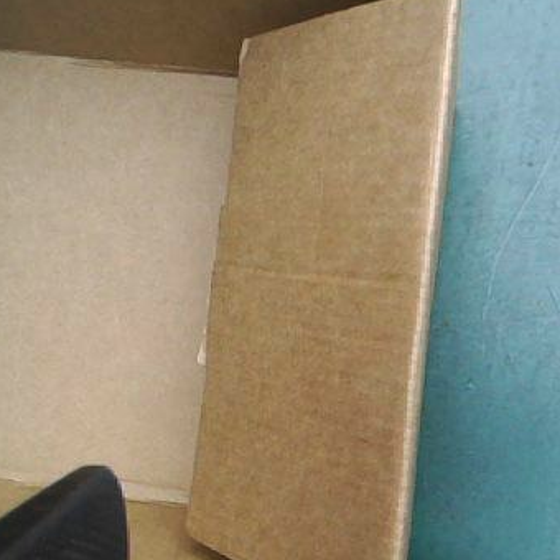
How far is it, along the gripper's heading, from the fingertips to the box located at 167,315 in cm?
20.7

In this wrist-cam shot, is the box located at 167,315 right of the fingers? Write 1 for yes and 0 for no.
0

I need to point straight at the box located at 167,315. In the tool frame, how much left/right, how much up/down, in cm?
left 9.7; down 4.5

